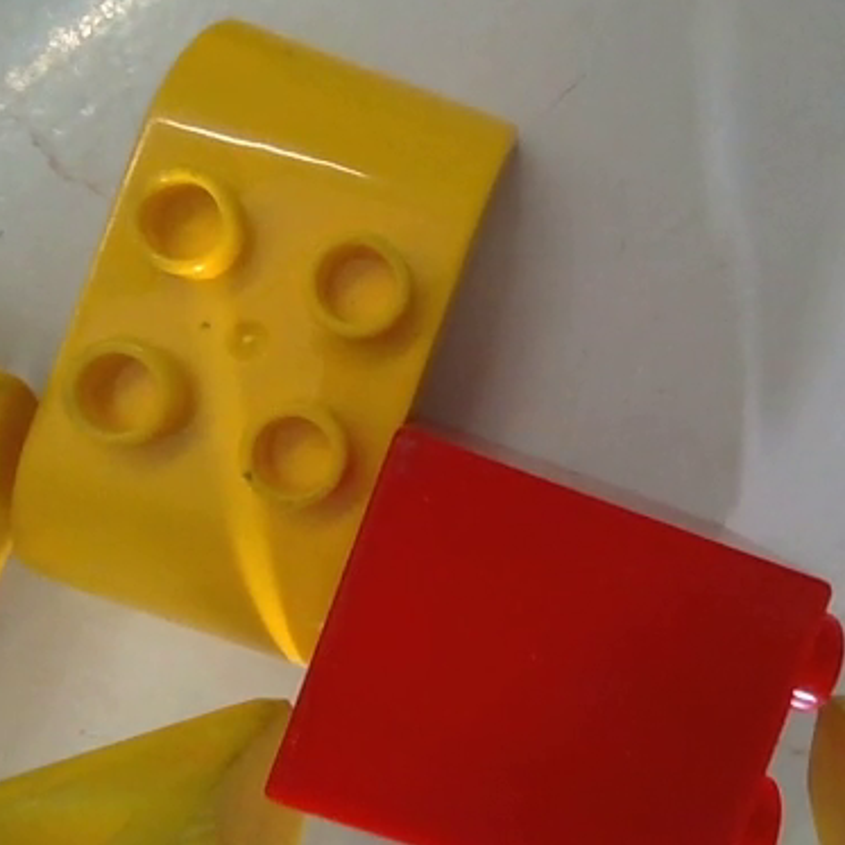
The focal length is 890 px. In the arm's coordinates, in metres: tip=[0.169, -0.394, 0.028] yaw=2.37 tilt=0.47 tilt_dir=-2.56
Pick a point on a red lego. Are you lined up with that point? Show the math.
Red lego: at (553, 687)
Spot straight below the gripper: (557, 744)
Error right in the image ~ -0.003 m
Error up in the image ~ 0.013 m
Image right, in the arm's axes = (cos(yaw), sin(yaw)) = (cos(2.37), sin(2.37)) = (-0.717, 0.697)
Image up, in the arm's axes = (-sin(yaw), cos(yaw)) = (-0.697, -0.717)
Move = error right * image right + error up * image up = -0.003 * (-0.717, 0.697) + 0.013 * (-0.697, -0.717) = (-0.007, -0.011) m
New position = tip + move = (0.169, -0.394) + (-0.007, -0.011) = (0.162, -0.405) m
Length of the move = sqrt((-0.007)**2 + (-0.011)**2) = 0.013 m
Lined up (within 0.02 m)? 0.013 < 0.02, so yes
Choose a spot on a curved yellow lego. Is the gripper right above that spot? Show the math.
Curved yellow lego: at (250, 322)
Spot straight below the gripper: (557, 744)
Error right in the image ~ -0.028 m
Error up in the image ~ 0.044 m
Image right, in the arm's axes = (cos(yaw), sin(yaw)) = (cos(2.37), sin(2.37)) = (-0.717, 0.697)
Image up, in the arm's axes = (-sin(yaw), cos(yaw)) = (-0.697, -0.717)
Move = error right * image right + error up * image up = -0.028 * (-0.717, 0.697) + 0.044 * (-0.697, -0.717) = (-0.011, -0.051) m
New position = tip + move = (0.169, -0.394) + (-0.011, -0.051) = (0.158, -0.445) m
Length of the move = sqrt((-0.011)**2 + (-0.051)**2) = 0.052 m
Lined up (within 0.02 m)? 0.052 >= 0.02, so no
